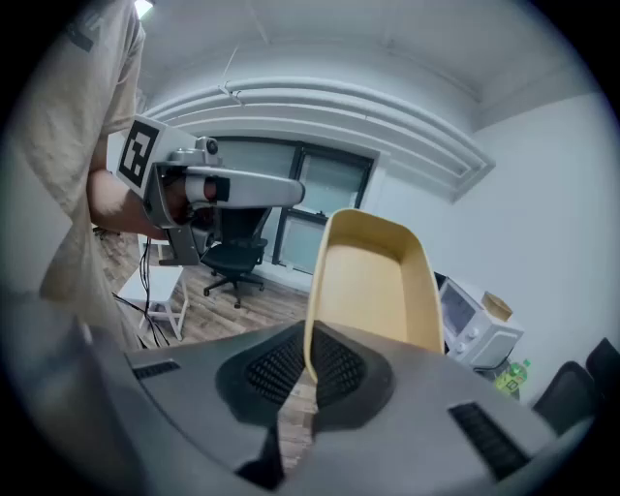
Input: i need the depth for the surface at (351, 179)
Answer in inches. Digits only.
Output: 67
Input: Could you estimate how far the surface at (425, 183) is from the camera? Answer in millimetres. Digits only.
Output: 1301
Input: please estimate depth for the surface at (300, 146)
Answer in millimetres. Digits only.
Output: 1590
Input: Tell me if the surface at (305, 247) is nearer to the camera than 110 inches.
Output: yes
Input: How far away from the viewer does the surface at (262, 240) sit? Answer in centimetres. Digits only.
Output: 143
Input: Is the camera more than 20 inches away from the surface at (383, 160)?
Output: yes
